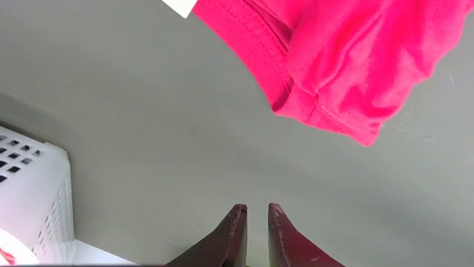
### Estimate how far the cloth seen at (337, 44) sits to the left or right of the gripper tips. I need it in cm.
Right 4.0 cm.

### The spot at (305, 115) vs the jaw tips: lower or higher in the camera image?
Higher.

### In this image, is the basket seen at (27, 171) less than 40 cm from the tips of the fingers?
Yes.

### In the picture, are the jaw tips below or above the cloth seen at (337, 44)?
Below.

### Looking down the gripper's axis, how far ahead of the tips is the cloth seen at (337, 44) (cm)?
7.0 cm.

